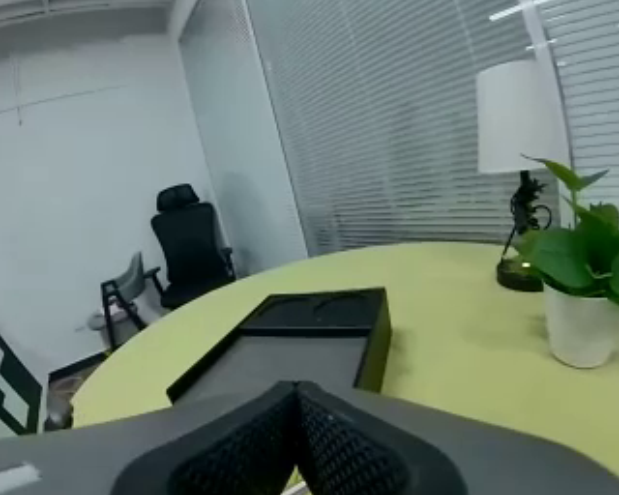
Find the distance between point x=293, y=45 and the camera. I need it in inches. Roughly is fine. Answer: 42
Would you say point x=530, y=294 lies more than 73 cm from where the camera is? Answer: no
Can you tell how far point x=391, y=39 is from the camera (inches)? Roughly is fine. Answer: 29
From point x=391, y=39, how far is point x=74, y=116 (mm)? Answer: 2329
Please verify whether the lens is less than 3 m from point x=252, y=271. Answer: yes
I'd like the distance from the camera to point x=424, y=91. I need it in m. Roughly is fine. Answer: 0.74
